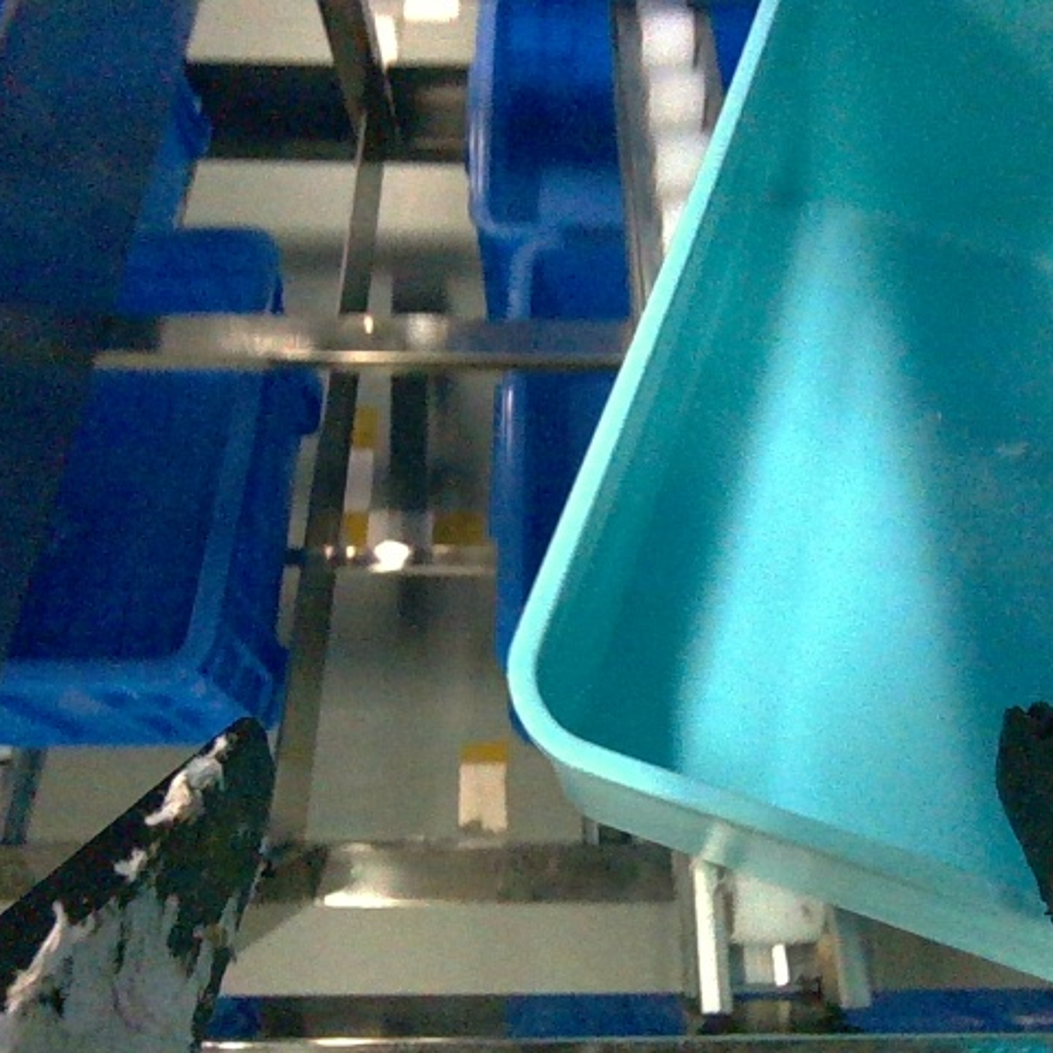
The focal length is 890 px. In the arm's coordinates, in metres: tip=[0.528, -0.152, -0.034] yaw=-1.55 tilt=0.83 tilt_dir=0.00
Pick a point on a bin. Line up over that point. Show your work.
Bin: pixel (924, 415)
Going straight down, the gripper lands at: (631, 753)
Error right in the picture ~ 0.105 m
Error up in the picture ~ 0.108 m
Picture right, in the arm's axes = (cos(yaw), sin(yaw)) = (cos(-1.55), sin(-1.55)) = (0.021, -1.000)
Picture up, in the arm's axes = (-sin(yaw), cos(yaw)) = (1.000, 0.021)
Move = error right * picture right + error up * picture up = 0.105 * (0.021, -1.000) + 0.108 * (1.000, 0.021) = (0.110, -0.103) m
Target = tip + move = (0.528, -0.152) + (0.110, -0.103) = (0.638, -0.255) m
Length of the move = sqrt(0.110**2 + (-0.103)**2) = 0.151 m
Already lined up (within 0.02 m)? 0.151 >= 0.02, so no
